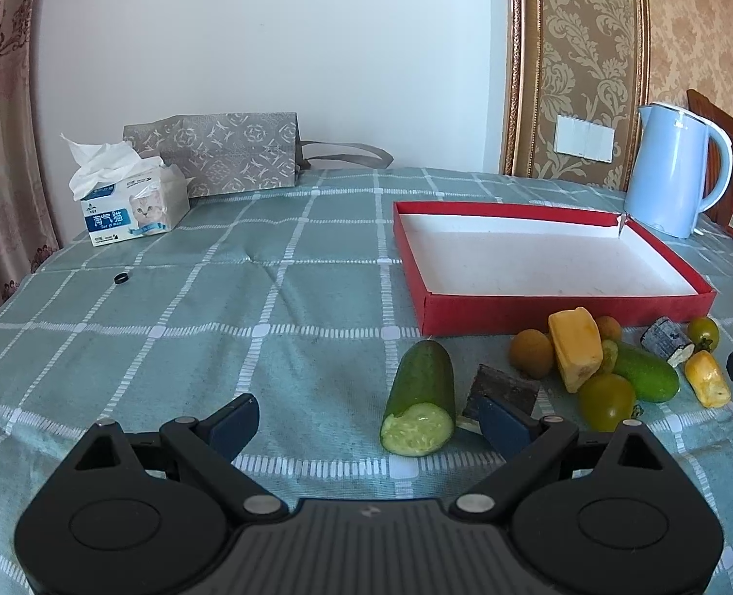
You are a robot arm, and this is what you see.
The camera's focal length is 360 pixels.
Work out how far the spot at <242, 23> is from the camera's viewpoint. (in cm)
60.6 centimetres
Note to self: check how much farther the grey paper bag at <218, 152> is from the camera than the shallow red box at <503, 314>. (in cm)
25.5 centimetres
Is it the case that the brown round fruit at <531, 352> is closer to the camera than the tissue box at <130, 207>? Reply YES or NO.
YES
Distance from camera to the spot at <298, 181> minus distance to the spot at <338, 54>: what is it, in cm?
-10.9 centimetres
